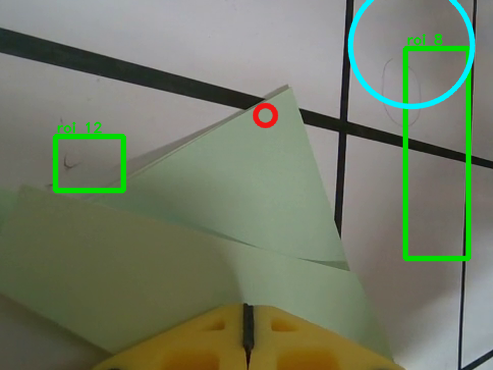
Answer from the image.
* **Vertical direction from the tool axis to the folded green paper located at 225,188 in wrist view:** Up.
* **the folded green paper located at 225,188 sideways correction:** Left 5 mm.
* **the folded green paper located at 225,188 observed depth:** 94 mm.
